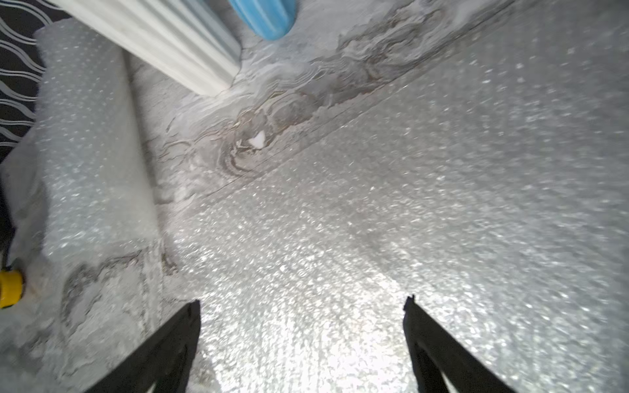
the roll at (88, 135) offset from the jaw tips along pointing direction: 7.7 inches
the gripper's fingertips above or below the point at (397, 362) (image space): Above
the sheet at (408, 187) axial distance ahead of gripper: 4.4 inches
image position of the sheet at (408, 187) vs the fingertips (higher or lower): Higher
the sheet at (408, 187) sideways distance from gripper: Right: 3.5 inches
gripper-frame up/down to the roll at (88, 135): Up: 1.1 inches
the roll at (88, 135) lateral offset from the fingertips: Left: 10.1 inches
